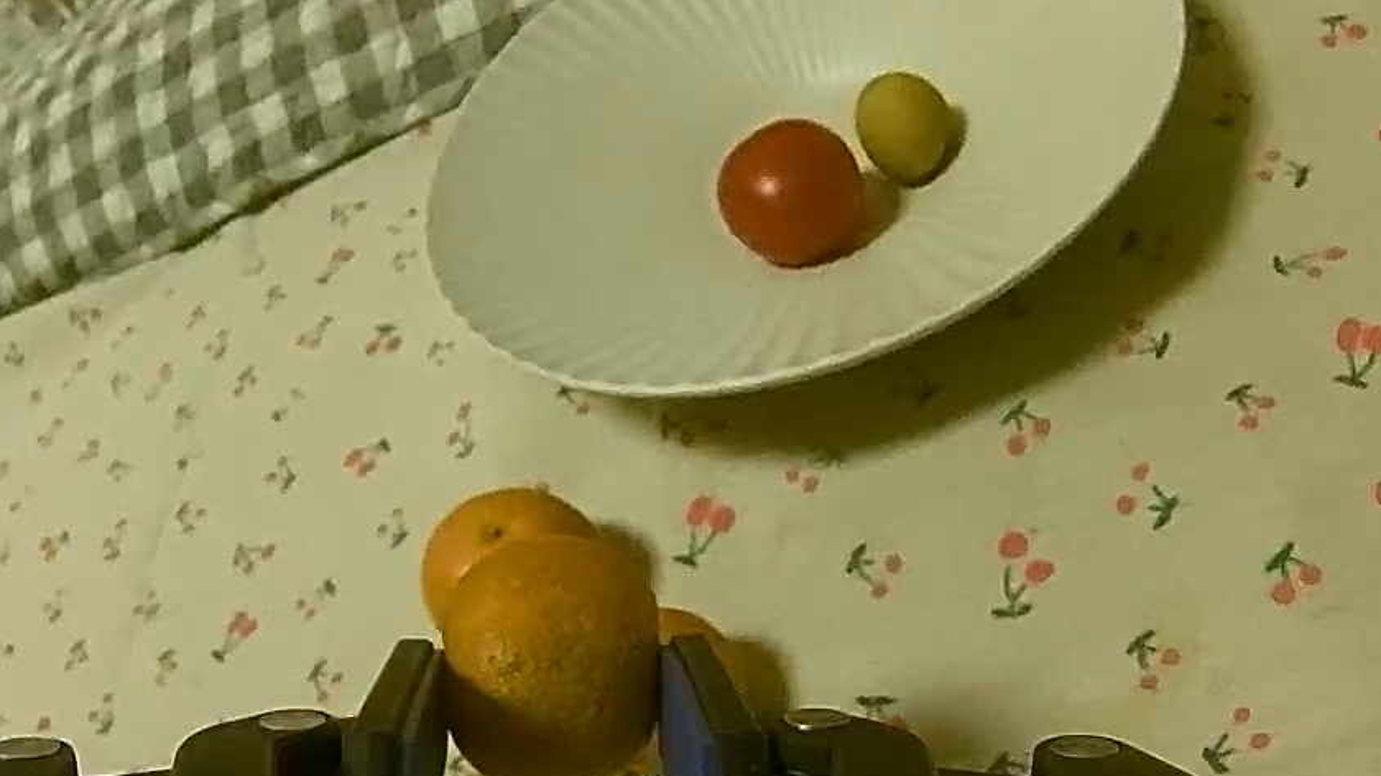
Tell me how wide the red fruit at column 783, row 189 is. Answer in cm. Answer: 3.5
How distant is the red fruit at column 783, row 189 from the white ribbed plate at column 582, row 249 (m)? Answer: 0.061
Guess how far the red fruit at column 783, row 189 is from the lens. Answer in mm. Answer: 288
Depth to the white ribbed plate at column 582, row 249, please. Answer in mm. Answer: 325
